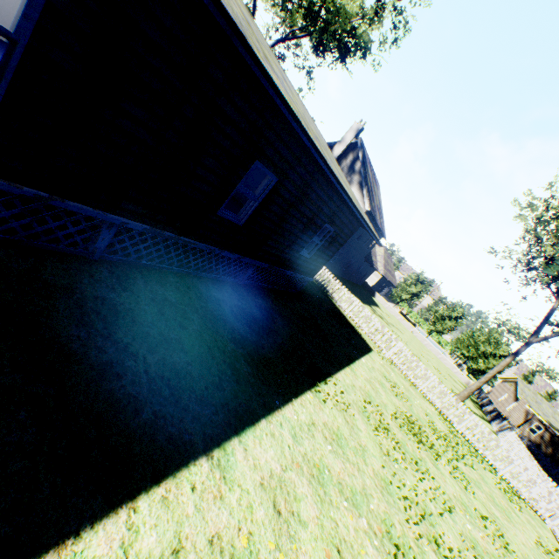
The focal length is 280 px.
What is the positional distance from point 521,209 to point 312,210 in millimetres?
25939

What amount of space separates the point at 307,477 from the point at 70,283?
17.6 ft

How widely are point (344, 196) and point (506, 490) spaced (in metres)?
15.7

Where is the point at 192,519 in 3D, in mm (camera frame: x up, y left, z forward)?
(-2826, 1025, 3295)

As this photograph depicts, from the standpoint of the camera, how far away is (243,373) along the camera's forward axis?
6.11m

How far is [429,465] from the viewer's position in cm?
916

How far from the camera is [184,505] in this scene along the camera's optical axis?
3.35 metres

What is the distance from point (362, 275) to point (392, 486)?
36.0 m

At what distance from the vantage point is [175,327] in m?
5.76

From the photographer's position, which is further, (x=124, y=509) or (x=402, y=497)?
(x=402, y=497)

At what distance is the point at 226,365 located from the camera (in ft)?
19.5

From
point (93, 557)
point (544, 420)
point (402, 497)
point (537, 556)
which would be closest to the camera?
point (93, 557)

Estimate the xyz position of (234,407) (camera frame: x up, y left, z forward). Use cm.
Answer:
(-236, 83, 515)

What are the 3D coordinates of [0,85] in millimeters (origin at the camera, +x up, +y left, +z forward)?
(2256, 3239, 3244)

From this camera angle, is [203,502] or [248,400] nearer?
[203,502]

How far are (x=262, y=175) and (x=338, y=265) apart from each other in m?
17.1

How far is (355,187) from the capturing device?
25.9m

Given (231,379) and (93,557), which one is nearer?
(93,557)

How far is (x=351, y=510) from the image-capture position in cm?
518

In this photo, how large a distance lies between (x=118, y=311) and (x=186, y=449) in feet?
8.67

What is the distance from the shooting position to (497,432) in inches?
910

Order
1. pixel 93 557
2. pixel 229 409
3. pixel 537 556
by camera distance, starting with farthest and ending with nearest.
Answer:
pixel 537 556 → pixel 229 409 → pixel 93 557

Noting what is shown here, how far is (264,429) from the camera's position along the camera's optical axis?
524cm
